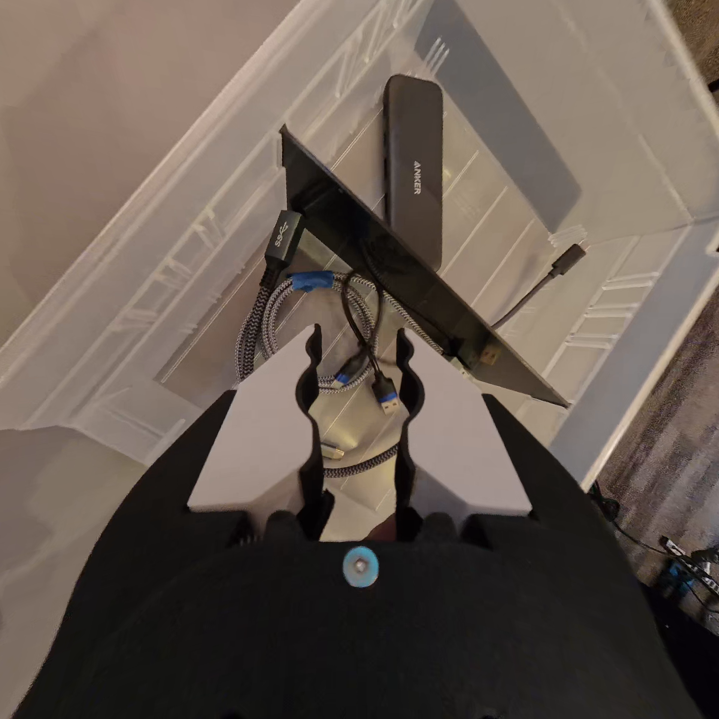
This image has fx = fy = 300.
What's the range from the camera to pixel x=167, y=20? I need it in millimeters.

164 mm

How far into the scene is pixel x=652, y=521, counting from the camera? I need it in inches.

62.0 in

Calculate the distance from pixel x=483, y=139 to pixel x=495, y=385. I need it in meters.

0.180 m

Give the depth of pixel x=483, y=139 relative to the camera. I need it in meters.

0.221 m

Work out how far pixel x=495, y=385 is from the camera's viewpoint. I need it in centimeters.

22.0 cm

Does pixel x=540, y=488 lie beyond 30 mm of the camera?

Yes

